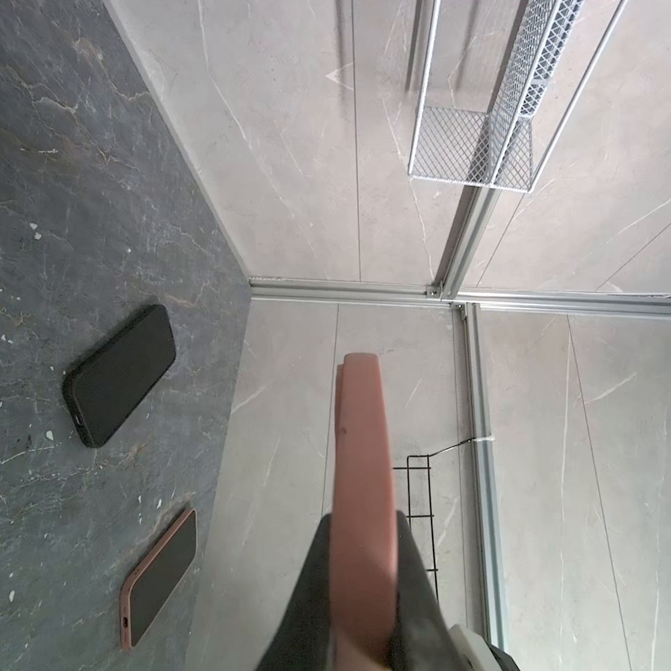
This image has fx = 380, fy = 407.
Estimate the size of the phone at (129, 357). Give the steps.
Physical size ≈ 14.8 cm
Opposite edges: (74, 422), (167, 314)
Size in pixels = √((167 − 74)² + (422 − 314)²) = 143 px
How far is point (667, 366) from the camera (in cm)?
79.0
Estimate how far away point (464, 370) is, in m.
0.793
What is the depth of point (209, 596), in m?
0.645
